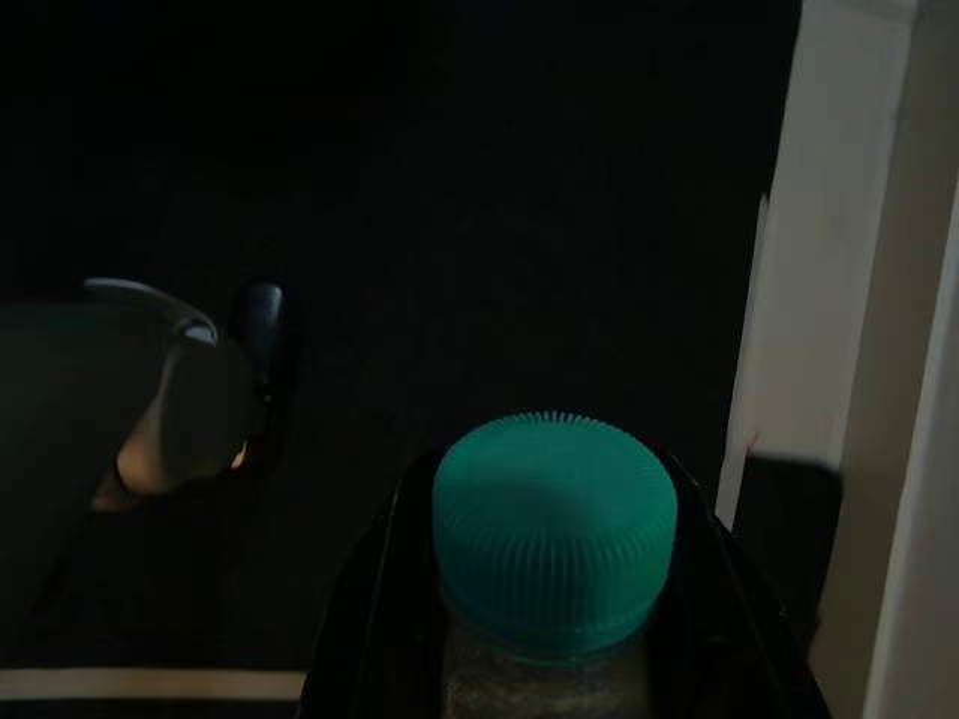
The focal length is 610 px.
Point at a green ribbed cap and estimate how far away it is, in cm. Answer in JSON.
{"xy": [555, 508], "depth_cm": 6.5}
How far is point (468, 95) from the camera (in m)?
0.619
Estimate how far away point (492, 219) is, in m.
0.627
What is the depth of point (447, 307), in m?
0.622
